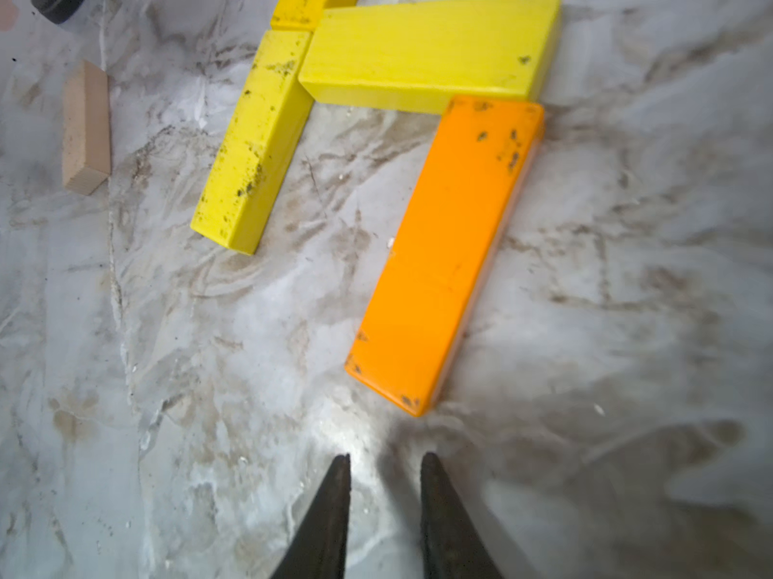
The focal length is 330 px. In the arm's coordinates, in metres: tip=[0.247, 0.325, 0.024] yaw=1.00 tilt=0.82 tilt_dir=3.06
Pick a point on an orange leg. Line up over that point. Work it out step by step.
Orange leg: pixel (446, 255)
Going straight down, the gripper lands at: (399, 466)
Offset right in the image ≈ 0.022 m
Offset up in the image ≈ 0.057 m
Image right, in the arm's axes = (cos(yaw), sin(yaw)) = (cos(1.00), sin(1.00)) = (0.540, 0.841)
Image up, in the arm's axes = (-sin(yaw), cos(yaw)) = (-0.841, 0.540)
Move = offset right × image right + offset up × image up = 0.022 × (0.540, 0.841) + 0.057 × (-0.841, 0.540) = (-0.036, 0.049) m
Target = tip + move = (0.247, 0.325) + (-0.036, 0.049) = (0.211, 0.374) m
Distance to move = √((-0.036)² + 0.049²) = 0.061 m
Lined up already (within 0.02 m)? 0.061 ≥ 0.02, so no
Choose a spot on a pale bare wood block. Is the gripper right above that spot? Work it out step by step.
Pale bare wood block: pixel (86, 128)
Going straight down, the gripper lands at: (399, 466)
Offset right in the image ≈ -0.213 m
Offset up in the image ≈ 0.169 m
Image right, in the arm's axes = (cos(yaw), sin(yaw)) = (cos(1.00), sin(1.00)) = (0.540, 0.841)
Image up, in the arm's axes = (-sin(yaw), cos(yaw)) = (-0.841, 0.540)
Move = offset right × image right + offset up × image up = -0.213 × (0.540, 0.841) + 0.169 × (-0.841, 0.540) = (-0.257, -0.088) m
Target = tip + move = (0.247, 0.325) + (-0.257, -0.088) = (-0.010, 0.237) m
Distance to move = √((-0.257)² + (-0.088)²) = 0.272 m
Lined up (within 0.02 m)? 0.272 ≥ 0.02, so no
